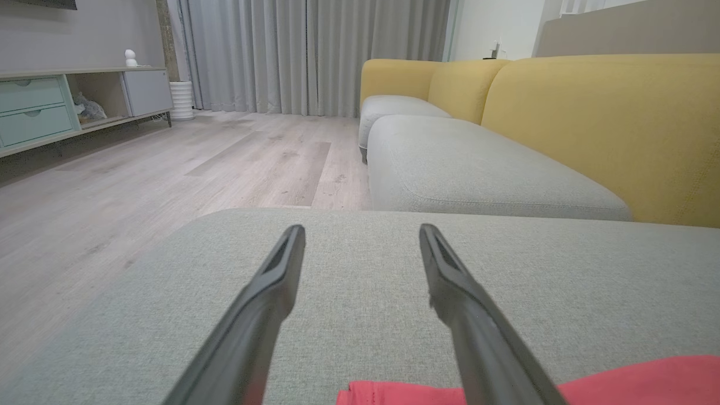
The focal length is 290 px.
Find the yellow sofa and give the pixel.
column 603, row 118

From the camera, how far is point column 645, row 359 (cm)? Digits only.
20.7

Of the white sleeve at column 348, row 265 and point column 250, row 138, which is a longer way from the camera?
Not visible.

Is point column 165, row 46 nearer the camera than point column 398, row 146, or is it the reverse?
point column 398, row 146

